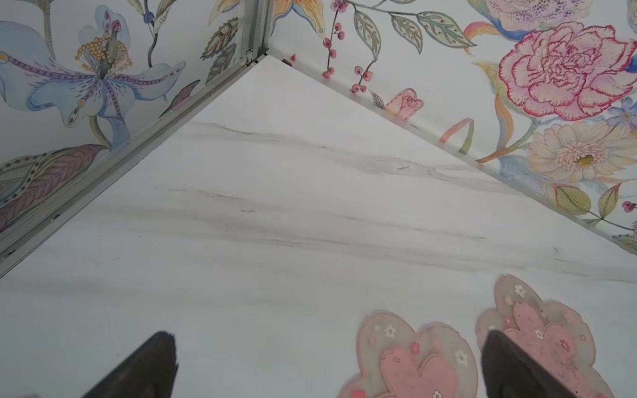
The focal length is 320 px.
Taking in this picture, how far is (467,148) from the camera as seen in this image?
0.528 m

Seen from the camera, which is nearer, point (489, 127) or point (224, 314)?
point (224, 314)

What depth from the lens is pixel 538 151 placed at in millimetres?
487

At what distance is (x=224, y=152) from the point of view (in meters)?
0.375

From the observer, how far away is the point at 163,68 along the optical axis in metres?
0.398

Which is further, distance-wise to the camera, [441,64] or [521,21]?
[441,64]

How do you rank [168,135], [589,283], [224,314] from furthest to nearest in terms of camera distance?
1. [589,283]
2. [168,135]
3. [224,314]

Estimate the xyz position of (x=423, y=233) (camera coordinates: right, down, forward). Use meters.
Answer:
(0.130, 0.038, 0.390)

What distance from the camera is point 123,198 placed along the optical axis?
31.2 cm

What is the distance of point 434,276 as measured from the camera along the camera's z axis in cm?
36.0

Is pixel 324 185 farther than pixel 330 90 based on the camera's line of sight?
No

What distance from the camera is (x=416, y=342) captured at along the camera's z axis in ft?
1.023

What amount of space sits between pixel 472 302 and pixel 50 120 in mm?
460

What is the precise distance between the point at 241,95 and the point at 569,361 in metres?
0.488

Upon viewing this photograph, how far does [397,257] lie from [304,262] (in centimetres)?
10.8

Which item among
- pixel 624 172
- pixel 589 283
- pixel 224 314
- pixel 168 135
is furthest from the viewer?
pixel 624 172

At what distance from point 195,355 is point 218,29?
0.405 metres

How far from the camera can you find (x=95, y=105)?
33.6cm

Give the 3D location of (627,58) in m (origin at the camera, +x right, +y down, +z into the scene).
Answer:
(0.390, -0.166, 0.373)

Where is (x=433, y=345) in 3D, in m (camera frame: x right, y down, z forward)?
(0.111, 0.131, 0.315)

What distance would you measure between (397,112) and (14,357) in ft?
1.703

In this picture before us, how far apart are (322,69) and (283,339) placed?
16.46 inches

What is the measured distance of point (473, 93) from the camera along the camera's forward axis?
0.470m
